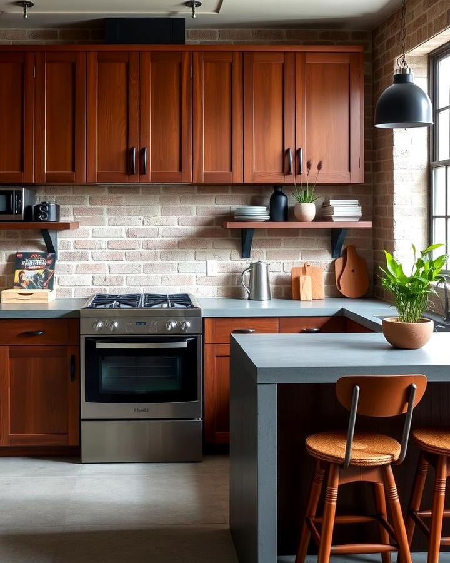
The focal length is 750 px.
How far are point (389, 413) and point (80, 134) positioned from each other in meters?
2.97

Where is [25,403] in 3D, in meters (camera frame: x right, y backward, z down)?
(-1.19, -4.48, 0.73)

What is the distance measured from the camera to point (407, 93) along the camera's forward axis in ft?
10.2

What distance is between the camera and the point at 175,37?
15.6ft

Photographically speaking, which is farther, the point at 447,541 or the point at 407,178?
the point at 407,178

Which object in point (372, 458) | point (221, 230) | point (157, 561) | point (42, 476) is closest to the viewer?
point (372, 458)

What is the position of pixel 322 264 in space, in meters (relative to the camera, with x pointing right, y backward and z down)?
(0.68, -5.20, -0.11)

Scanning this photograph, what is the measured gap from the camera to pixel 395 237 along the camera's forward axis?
4.73 meters

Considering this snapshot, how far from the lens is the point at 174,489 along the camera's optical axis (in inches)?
156

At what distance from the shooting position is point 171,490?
396 cm

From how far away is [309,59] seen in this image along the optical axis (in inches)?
189

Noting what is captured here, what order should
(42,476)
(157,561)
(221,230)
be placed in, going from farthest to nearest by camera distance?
1. (221,230)
2. (42,476)
3. (157,561)

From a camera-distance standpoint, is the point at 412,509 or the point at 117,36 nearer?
the point at 412,509

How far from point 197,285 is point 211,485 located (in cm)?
153

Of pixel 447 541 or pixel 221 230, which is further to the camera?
pixel 221 230

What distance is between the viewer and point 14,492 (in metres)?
3.90

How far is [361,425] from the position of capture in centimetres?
303

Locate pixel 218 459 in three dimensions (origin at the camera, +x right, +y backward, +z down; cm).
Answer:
(-4, -453, 107)

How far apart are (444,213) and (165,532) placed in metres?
2.47

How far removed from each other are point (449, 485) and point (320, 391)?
25.6 inches

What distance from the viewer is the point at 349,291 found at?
5.14 m

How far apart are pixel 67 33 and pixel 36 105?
2.04 ft

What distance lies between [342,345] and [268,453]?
63cm
